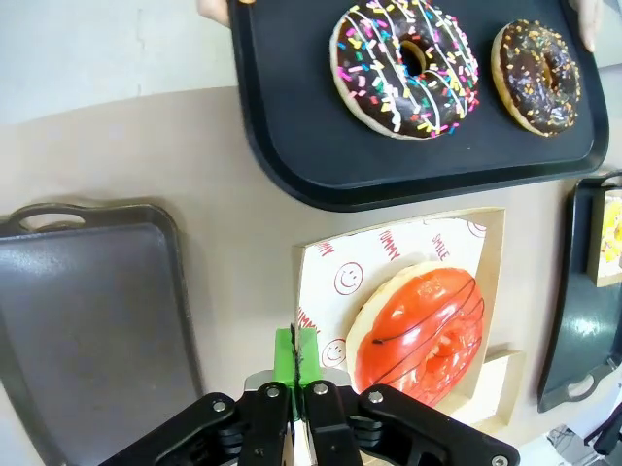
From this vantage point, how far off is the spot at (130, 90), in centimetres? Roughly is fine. 29 centimetres
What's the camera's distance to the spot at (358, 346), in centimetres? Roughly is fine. 16 centimetres
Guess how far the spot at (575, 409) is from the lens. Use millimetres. 506 millimetres
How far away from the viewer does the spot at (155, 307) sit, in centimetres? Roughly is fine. 33 centimetres
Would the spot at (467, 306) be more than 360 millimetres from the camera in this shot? no
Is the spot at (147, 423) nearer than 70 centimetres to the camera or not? yes
